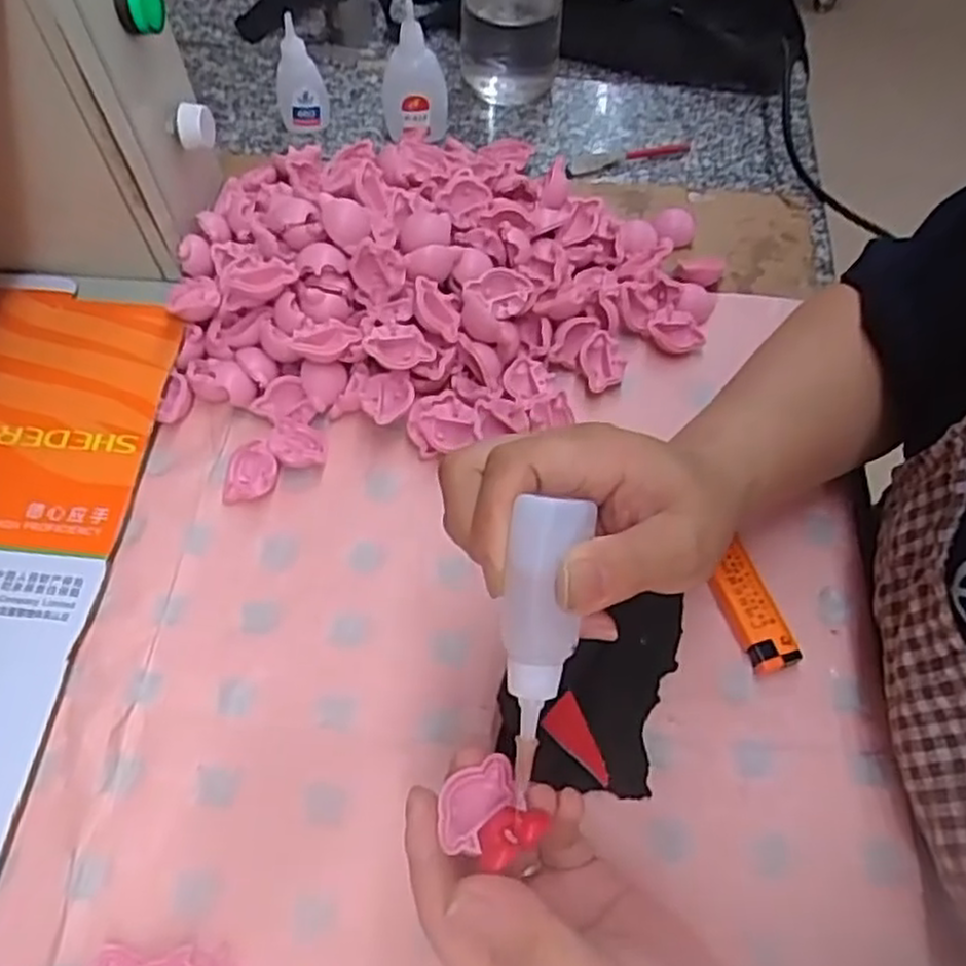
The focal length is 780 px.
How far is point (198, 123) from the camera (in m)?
0.44
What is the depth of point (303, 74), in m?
0.53
